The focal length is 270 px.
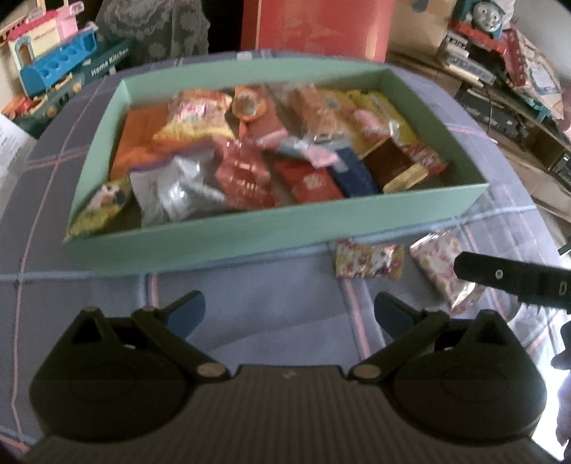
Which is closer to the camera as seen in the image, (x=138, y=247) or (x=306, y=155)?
(x=138, y=247)

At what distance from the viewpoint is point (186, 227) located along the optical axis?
0.16m

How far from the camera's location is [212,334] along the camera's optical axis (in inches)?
6.86

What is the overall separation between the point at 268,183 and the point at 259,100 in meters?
0.12

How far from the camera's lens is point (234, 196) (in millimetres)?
201

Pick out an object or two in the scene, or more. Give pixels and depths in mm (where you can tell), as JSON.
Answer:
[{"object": "mint green box", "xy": [271, 232], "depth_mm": 186}, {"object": "toy train", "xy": [485, 14]}]

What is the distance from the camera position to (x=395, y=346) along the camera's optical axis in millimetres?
70

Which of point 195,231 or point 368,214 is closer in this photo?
point 195,231

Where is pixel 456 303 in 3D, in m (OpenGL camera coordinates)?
(0.151, -0.066, -0.197)

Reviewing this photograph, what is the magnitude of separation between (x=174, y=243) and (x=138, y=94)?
243mm

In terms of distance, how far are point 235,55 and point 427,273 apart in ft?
1.54

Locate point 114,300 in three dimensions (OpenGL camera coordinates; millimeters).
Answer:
(-139, -57, -174)

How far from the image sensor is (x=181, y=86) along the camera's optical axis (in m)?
0.28

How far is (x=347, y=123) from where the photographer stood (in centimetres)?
29.5

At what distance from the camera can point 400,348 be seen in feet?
0.23

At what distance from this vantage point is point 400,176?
0.24m

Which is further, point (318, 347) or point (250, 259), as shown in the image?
point (250, 259)
